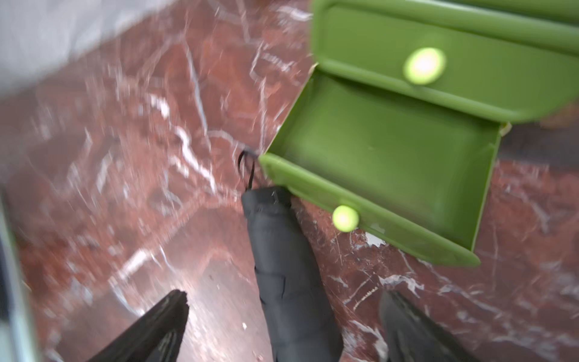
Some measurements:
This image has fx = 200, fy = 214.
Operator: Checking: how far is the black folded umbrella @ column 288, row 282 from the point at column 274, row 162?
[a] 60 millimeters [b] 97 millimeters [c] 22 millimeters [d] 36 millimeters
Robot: b
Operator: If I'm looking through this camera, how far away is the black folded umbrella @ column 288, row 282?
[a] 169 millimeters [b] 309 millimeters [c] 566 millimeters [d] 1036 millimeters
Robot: a
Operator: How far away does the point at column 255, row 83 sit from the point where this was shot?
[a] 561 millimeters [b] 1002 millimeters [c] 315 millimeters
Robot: c
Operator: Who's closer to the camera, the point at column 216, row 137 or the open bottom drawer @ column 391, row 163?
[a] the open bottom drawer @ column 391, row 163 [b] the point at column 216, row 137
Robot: a
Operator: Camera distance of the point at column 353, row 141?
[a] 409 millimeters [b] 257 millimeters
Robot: b
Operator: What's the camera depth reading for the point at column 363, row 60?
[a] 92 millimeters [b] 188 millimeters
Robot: b
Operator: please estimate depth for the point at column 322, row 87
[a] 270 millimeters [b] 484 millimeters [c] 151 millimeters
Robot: a
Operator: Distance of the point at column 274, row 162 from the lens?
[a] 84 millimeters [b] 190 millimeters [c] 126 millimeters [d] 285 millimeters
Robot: b
